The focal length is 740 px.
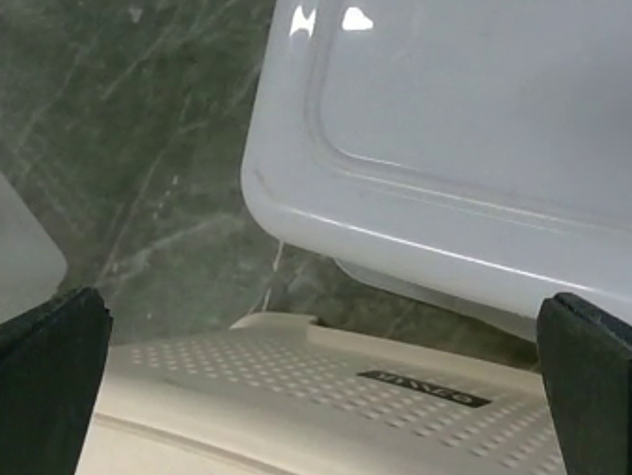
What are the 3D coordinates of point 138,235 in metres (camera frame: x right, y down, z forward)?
(-0.128, -0.002, 0.537)

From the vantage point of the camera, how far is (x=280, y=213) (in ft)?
0.989

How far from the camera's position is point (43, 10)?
60.6 centimetres

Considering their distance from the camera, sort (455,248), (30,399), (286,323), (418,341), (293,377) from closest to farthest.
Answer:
1. (30,399)
2. (455,248)
3. (293,377)
4. (418,341)
5. (286,323)

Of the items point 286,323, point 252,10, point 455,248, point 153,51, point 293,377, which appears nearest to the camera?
point 455,248

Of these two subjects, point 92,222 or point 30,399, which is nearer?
point 30,399

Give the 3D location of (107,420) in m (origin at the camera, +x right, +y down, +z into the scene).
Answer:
(-0.077, 0.067, 0.276)

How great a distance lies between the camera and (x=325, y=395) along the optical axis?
0.276m

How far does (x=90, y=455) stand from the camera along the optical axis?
280 millimetres

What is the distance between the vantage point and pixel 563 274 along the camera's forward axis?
0.792 feet

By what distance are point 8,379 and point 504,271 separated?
18.4cm

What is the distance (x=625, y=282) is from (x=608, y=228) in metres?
0.018

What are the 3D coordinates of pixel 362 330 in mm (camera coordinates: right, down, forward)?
(28, 55, 440)

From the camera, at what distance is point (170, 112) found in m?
0.528

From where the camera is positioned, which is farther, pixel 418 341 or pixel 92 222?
pixel 92 222

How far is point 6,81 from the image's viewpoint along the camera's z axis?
626mm

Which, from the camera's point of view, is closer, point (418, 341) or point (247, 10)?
point (418, 341)

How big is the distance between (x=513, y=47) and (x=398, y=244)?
0.270ft

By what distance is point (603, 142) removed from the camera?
0.772 ft

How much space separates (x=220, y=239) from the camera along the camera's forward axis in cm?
49.8

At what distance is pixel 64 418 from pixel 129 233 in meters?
0.427

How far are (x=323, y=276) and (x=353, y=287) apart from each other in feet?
0.071

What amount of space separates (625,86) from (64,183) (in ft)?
1.503
